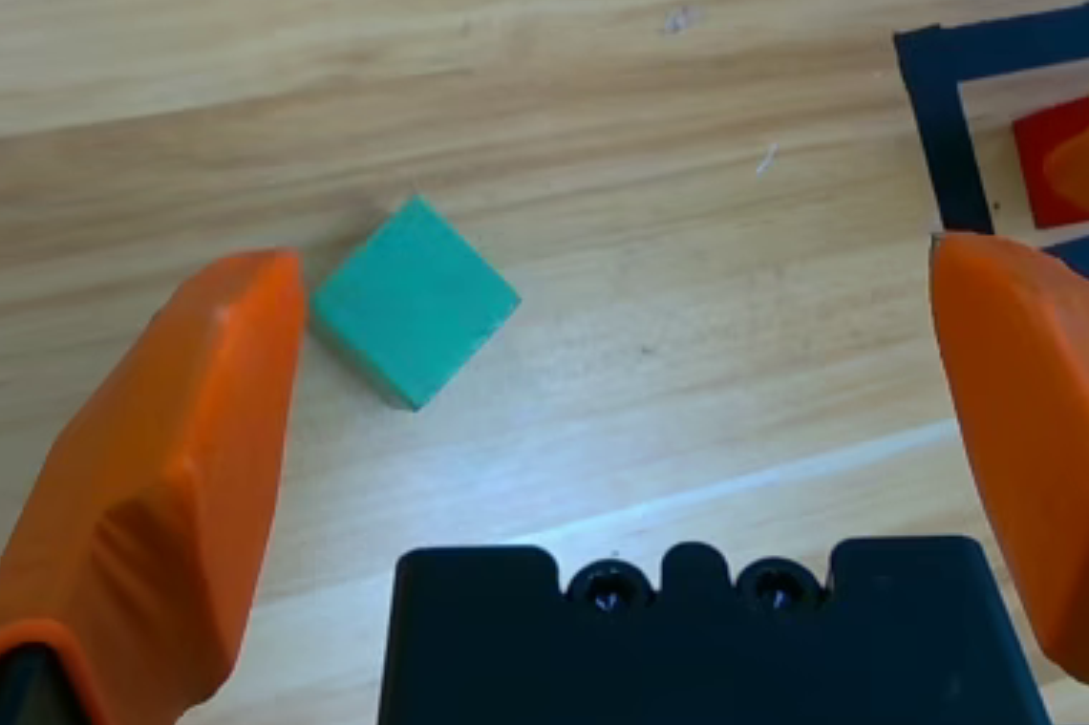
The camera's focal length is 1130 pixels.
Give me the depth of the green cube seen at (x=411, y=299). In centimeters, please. 28.8 centimeters
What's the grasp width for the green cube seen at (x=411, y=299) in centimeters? 4.2 centimeters
